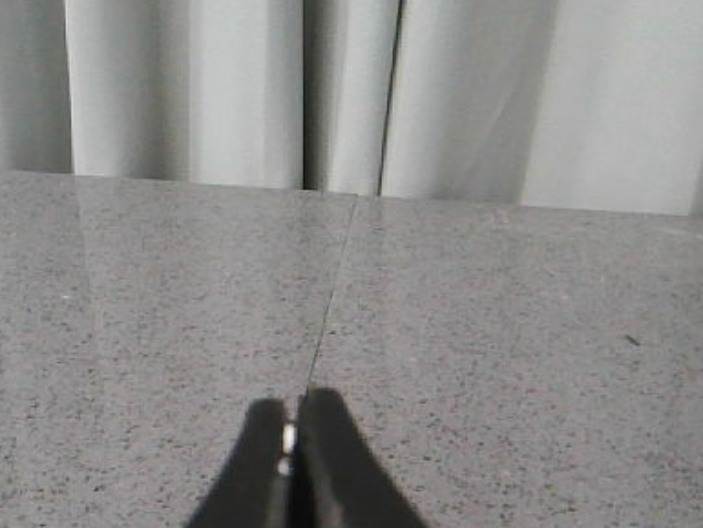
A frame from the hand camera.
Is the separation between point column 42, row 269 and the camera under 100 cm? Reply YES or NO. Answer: YES.
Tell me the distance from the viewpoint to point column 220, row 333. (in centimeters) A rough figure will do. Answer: It's about 49 cm away.
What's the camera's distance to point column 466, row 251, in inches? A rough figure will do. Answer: Estimated at 24 in.
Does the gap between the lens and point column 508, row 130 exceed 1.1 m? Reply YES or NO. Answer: NO.
